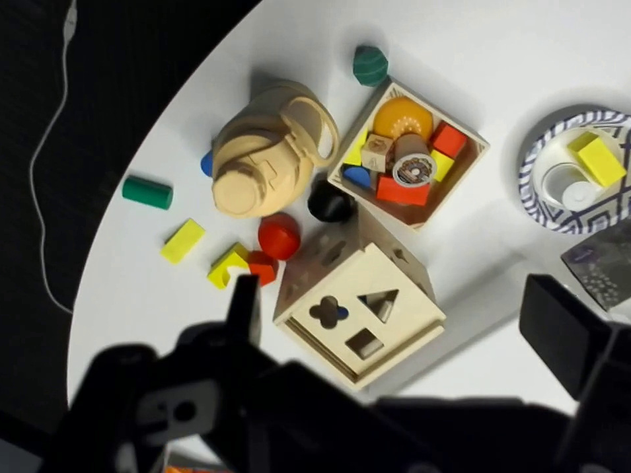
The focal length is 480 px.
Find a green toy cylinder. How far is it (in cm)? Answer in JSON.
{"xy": [148, 193], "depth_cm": 63.9}
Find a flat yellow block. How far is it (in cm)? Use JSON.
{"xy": [182, 240], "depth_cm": 68.3}
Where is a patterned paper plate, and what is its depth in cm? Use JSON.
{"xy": [548, 155], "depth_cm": 59.5}
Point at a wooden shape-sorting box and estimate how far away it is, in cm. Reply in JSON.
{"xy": [357, 317], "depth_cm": 57.5}
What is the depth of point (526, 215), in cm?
63.7
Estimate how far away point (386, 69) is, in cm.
54.8
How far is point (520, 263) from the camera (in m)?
0.668
